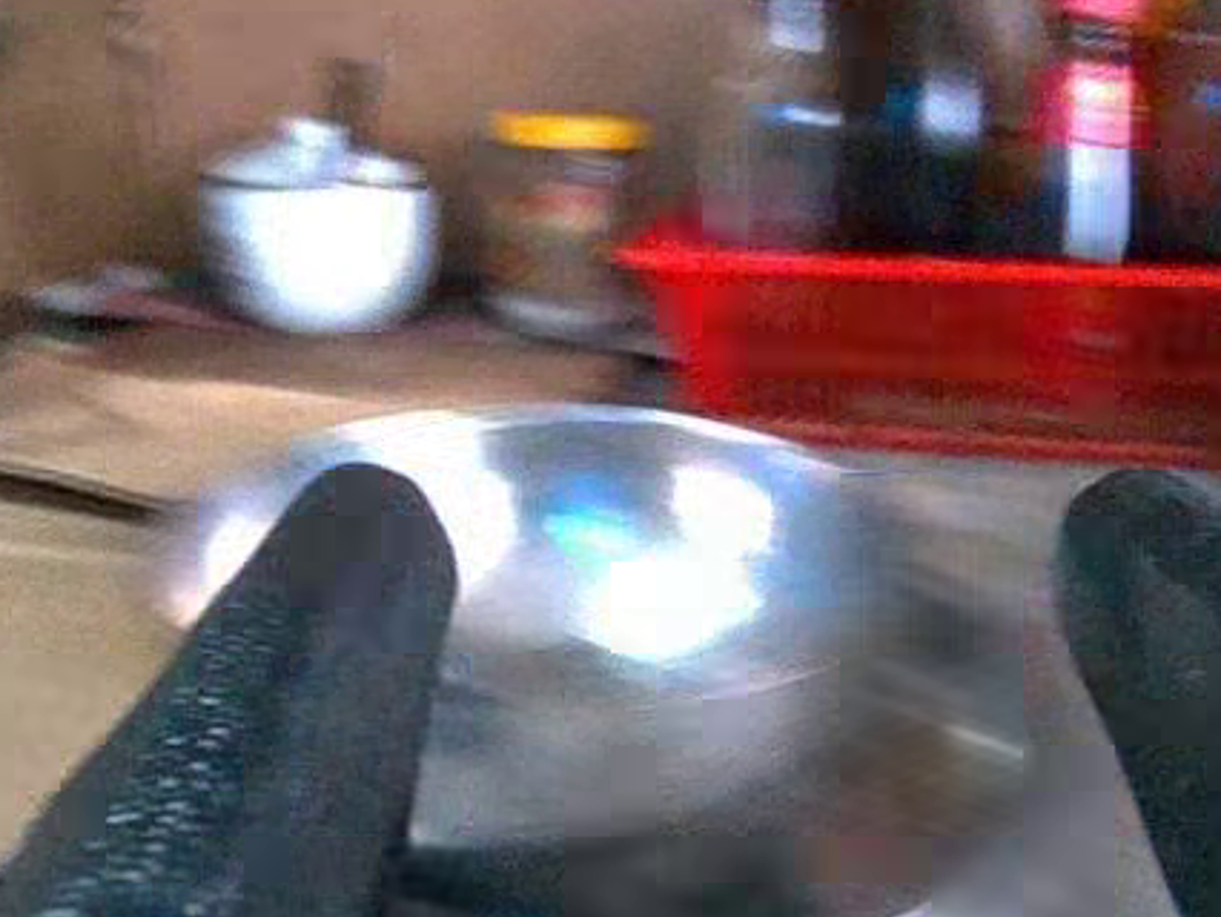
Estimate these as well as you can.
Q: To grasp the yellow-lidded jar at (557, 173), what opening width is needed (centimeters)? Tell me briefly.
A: 7.7 cm or so.
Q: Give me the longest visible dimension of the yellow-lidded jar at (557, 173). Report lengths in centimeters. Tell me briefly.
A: close to 11.6 cm
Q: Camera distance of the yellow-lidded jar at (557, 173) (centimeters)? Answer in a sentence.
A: It's about 59.1 cm away.
